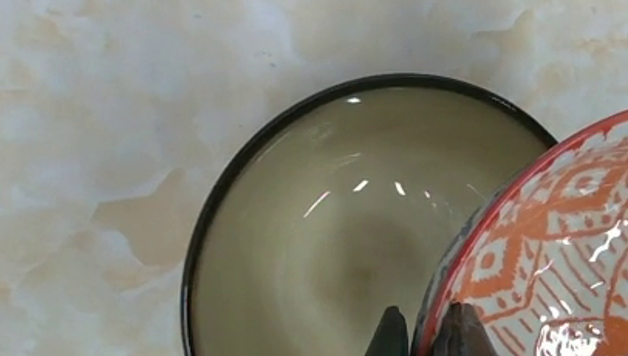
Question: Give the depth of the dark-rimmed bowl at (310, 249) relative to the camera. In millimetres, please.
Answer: 246

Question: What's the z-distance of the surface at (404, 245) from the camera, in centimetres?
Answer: 25.1

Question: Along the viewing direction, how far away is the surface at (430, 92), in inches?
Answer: 7.5

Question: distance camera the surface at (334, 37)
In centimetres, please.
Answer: 24.9

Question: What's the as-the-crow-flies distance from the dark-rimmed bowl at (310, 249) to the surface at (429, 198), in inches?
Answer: 1.9

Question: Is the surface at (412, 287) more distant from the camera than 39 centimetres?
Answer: no

